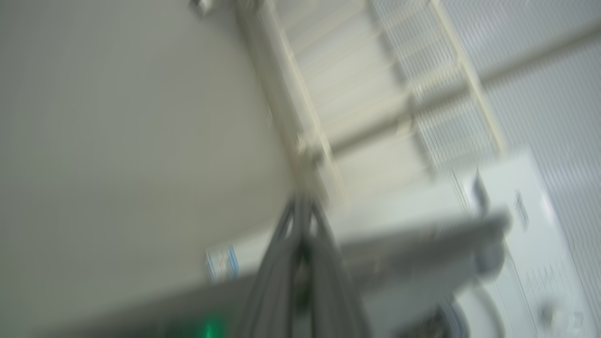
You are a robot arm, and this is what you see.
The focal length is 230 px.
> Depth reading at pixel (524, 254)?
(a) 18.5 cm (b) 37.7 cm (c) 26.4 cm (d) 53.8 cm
c
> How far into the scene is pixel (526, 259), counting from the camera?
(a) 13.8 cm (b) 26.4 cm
b
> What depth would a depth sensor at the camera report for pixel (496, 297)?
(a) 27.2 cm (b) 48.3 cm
a
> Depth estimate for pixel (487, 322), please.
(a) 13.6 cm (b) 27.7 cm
b
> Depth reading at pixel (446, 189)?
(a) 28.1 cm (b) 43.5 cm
a
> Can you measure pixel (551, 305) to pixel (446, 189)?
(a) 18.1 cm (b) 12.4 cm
a
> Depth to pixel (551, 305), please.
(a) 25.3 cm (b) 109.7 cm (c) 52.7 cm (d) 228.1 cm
a
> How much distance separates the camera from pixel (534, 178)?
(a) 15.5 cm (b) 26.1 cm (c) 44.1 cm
b
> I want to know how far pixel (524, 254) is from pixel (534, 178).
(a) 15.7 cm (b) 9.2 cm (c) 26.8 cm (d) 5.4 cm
b
